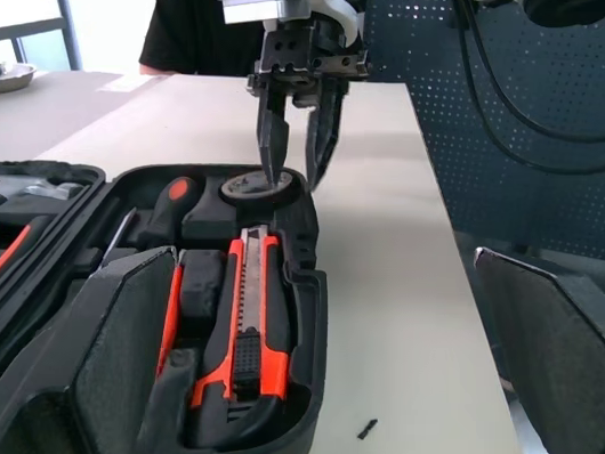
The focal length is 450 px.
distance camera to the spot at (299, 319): 20.6 centimeters
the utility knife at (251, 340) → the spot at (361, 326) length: 6.5 centimeters
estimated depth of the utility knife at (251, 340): 19.5 centimeters
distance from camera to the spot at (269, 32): 28.7 centimeters
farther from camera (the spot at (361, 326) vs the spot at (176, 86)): the spot at (176, 86)
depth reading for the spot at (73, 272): 23.2 centimeters
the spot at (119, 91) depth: 67.2 centimeters
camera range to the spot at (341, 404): 19.0 centimeters
